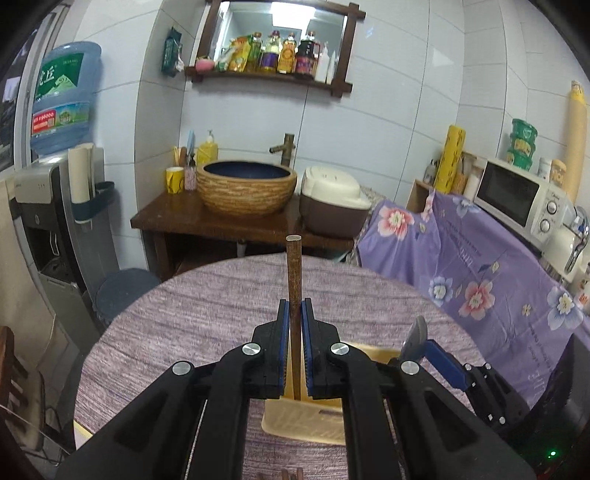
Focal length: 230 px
Question: Would you say the cream plastic utensil basket at (x=295, y=424) sits under 0.34m away from the camera? Return JSON.
Answer: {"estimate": true}

Question: how far away is the spot at pixel (x=135, y=232) from the camera in this shot
Report lengths in m. Return JSON.
Answer: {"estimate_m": 0.727}

Question: Checking: how far is the spot at pixel (x=194, y=313) from my camera right now, in m? Return JSON.
Answer: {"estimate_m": 0.374}

Question: What depth does the camera see the spot at pixel (x=404, y=263) at, in m? Return JSON.
Answer: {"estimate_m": 0.740}

Question: Between the spot at pixel (x=129, y=192) and the spot at pixel (x=452, y=90), which is further from where the shot was taken? Return JSON.
Answer: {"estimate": "spot at pixel (x=452, y=90)"}

